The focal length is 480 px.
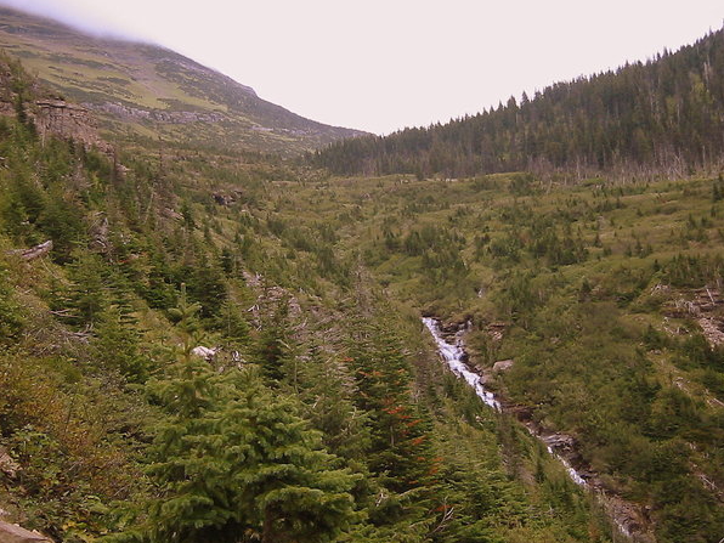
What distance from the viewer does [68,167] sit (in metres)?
39.5

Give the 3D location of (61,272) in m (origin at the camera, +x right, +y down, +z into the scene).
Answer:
(-14.82, 0.05, 24.42)

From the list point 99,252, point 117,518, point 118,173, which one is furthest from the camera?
point 118,173

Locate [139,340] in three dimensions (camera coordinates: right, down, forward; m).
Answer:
(-8.41, 2.62, 18.64)

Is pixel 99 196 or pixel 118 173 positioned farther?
pixel 118 173

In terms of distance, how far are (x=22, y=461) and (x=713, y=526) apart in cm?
5851

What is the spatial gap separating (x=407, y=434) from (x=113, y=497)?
8407mm

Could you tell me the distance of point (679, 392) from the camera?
2181 inches

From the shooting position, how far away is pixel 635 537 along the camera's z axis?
155 ft

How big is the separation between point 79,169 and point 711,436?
224ft

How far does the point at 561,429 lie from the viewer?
197ft

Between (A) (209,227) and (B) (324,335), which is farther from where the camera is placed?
(A) (209,227)

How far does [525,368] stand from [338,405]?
62390 mm

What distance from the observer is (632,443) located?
54095 mm

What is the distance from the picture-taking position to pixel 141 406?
13.1 meters

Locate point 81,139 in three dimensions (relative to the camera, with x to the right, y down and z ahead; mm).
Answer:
(-30383, -14412, 53437)

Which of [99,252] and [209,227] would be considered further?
[209,227]

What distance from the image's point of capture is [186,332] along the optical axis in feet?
27.3

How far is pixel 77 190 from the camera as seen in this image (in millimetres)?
36824

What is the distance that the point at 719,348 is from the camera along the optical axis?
198ft

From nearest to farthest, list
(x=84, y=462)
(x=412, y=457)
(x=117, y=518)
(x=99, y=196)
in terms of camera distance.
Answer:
1. (x=117, y=518)
2. (x=84, y=462)
3. (x=412, y=457)
4. (x=99, y=196)

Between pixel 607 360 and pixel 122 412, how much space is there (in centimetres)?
6491

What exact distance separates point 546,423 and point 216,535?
6211 centimetres
